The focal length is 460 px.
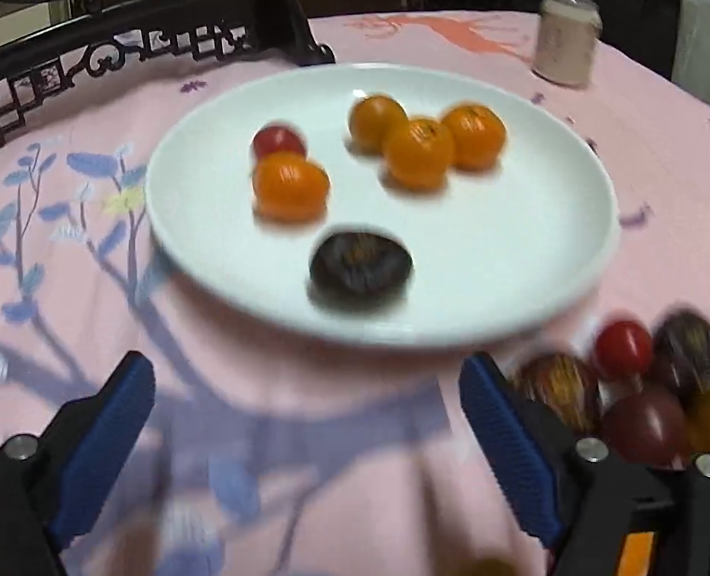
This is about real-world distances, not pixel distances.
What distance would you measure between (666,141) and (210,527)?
440 millimetres

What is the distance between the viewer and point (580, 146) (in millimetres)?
251

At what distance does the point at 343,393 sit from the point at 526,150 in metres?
0.20

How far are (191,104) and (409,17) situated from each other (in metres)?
0.35

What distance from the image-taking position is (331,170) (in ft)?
0.89

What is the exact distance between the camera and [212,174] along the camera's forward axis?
0.25m

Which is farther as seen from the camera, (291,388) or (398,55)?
(398,55)

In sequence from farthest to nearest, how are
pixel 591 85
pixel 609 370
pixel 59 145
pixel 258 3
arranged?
pixel 591 85 > pixel 258 3 > pixel 59 145 > pixel 609 370

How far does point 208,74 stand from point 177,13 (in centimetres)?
7.0

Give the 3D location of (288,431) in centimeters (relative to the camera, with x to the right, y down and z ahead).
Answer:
(-2.4, 5.4, 16.6)

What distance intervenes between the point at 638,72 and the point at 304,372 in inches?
21.46

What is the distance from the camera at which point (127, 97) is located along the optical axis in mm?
358

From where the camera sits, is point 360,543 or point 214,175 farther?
point 214,175

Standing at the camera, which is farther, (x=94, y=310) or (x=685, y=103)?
(x=685, y=103)

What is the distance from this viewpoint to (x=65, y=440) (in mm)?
73

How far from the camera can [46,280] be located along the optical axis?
0.21 metres

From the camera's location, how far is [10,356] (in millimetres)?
175

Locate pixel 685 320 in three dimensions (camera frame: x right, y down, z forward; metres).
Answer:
(0.159, 0.021, 0.178)

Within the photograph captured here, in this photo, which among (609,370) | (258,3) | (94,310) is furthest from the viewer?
(258,3)

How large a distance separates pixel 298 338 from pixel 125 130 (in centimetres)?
24.7

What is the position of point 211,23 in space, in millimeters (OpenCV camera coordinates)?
(-133, -249, 365)

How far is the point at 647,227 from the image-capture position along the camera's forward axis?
25.4 centimetres

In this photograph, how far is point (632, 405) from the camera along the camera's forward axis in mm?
140
